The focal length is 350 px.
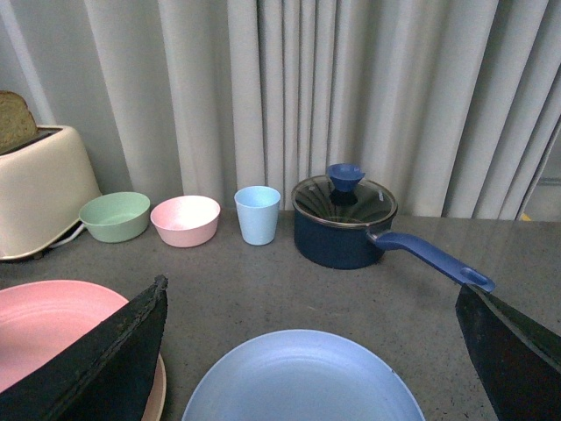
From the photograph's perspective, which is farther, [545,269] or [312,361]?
[545,269]

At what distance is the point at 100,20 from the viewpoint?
0.52 metres

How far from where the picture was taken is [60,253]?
0.56m

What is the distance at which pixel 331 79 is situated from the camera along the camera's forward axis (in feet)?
1.83

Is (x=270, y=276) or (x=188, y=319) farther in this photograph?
(x=270, y=276)

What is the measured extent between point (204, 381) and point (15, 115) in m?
0.50

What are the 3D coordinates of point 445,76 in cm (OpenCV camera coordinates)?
(26.4, -22.1, 55.4)

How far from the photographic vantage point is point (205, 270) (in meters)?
0.53

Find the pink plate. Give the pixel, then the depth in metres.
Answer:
(44, 324), 0.408 metres

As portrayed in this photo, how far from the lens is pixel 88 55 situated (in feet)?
1.91

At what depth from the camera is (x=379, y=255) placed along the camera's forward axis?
0.54 m

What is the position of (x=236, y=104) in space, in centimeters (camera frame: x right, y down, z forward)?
(-7.5, -18.4, 58.5)

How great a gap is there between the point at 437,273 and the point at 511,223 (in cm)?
24.4

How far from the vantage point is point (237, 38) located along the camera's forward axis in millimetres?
522

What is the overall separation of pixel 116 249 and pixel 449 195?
0.61 meters

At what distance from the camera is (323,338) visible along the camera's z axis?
39.2 centimetres

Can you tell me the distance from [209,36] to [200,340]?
18.01 inches
